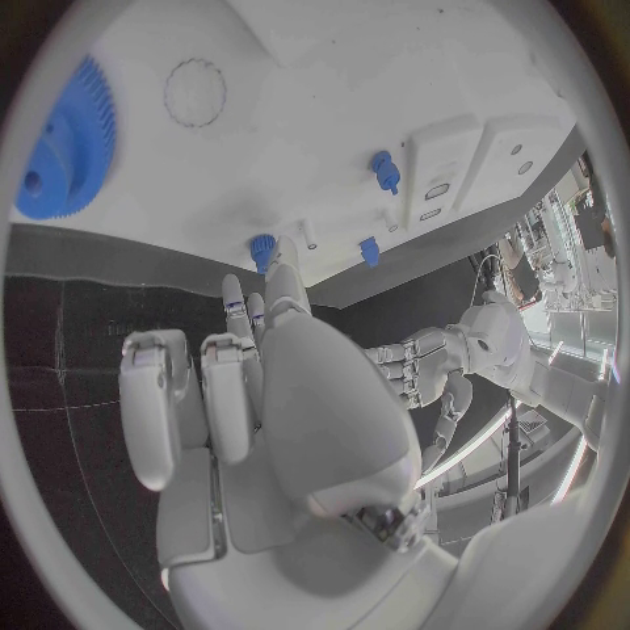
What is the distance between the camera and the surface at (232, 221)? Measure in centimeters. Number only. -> 11.8
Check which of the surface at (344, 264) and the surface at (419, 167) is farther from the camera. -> surface at (344, 264)
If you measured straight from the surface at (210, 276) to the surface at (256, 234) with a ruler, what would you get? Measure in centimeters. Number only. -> 7.4
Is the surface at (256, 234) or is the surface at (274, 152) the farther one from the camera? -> surface at (256, 234)
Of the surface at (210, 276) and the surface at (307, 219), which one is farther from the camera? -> surface at (210, 276)
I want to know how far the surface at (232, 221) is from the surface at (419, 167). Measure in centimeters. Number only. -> 14.6
